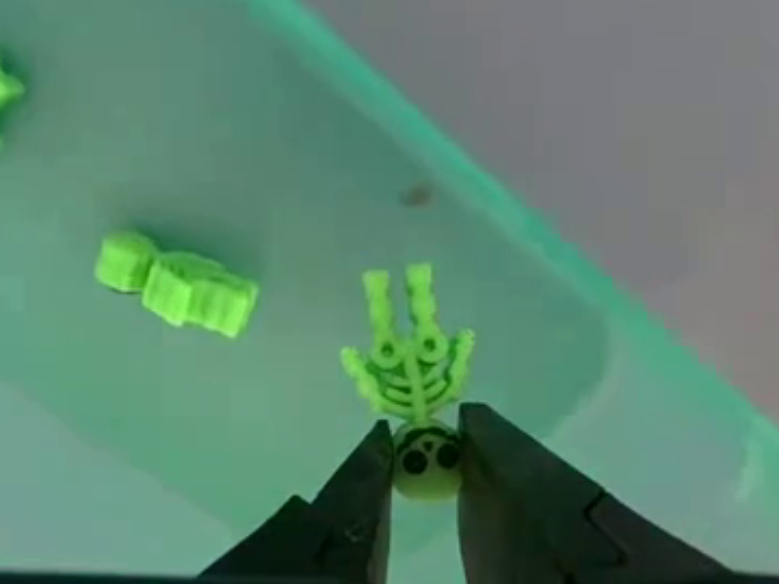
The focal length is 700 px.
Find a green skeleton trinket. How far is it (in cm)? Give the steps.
Location: (414, 373)
Endpoints: (349, 375), (465, 386)
Size in pixels = √((465 - 349)² + (386 - 375)²) = 117 px
True size ≈ 1.7 cm
Distance = focal length · true size / size in pixels = 700 · 1.7 / 117 = 10.2 cm
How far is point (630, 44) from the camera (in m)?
0.140
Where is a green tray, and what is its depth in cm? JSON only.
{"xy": [661, 373], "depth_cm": 17.2}
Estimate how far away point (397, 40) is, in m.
0.140
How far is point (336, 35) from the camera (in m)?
0.139
